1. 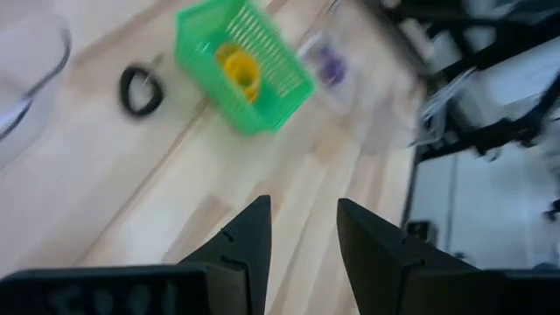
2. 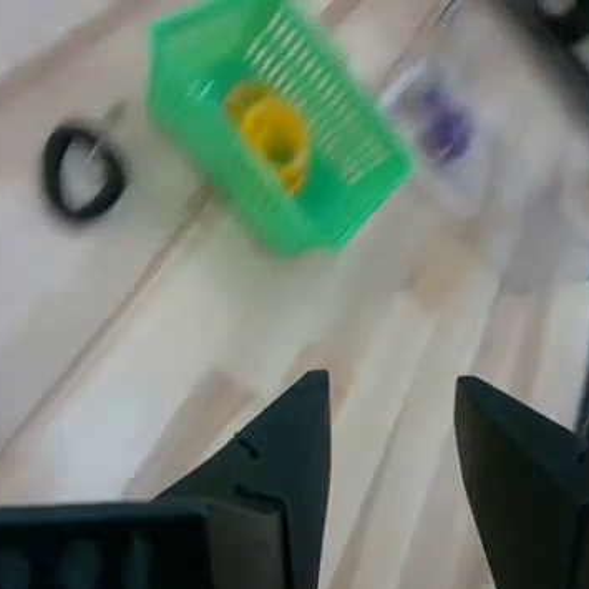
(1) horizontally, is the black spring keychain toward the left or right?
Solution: Left.
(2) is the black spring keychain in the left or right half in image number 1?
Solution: Left.
